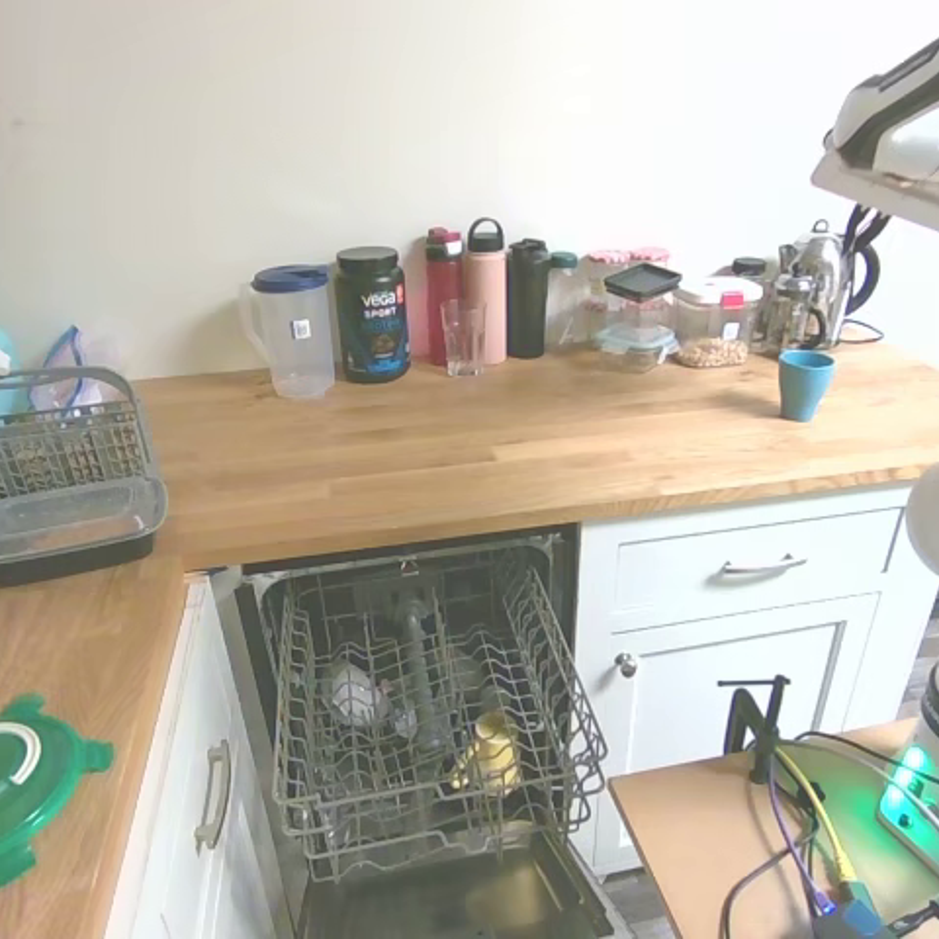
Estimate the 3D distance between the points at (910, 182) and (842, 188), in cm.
8.5
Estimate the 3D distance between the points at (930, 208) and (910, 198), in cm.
2.8
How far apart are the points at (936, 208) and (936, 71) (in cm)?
34.0
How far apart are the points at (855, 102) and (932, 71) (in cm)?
12.8
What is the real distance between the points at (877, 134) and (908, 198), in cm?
24.2
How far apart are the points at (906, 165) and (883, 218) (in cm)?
21.9
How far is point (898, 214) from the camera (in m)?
1.05
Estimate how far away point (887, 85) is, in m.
0.80
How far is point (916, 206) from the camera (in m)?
1.03
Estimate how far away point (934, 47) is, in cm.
73.4
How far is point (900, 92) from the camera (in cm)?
77.8
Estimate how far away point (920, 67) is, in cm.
75.0
